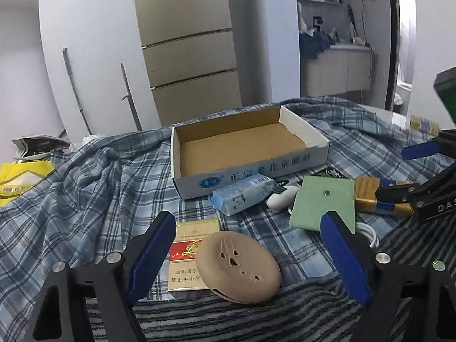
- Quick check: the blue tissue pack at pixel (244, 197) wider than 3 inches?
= no
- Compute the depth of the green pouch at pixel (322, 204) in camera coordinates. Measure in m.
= 0.230
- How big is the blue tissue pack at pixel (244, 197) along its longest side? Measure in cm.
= 8.5
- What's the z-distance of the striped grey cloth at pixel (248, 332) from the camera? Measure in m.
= 0.116
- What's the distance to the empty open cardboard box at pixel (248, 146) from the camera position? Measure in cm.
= 41.1
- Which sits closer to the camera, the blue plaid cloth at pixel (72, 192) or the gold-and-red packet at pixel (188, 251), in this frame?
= gold-and-red packet
